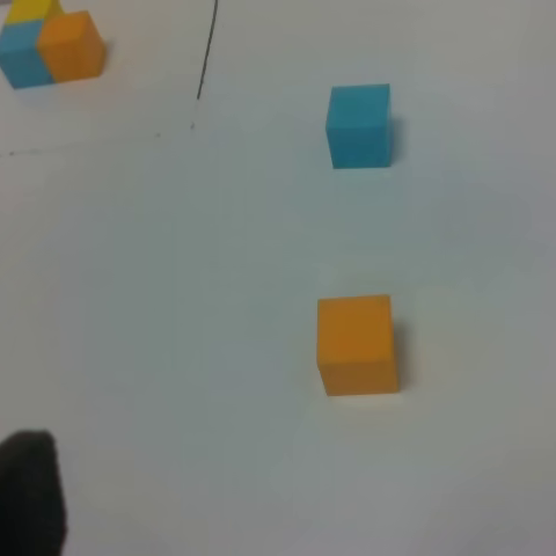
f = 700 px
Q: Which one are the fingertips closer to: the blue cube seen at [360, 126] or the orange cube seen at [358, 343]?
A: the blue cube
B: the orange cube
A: B
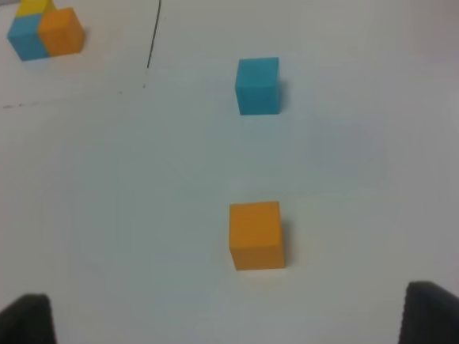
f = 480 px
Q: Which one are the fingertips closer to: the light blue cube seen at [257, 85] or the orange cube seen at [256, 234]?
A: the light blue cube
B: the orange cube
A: B
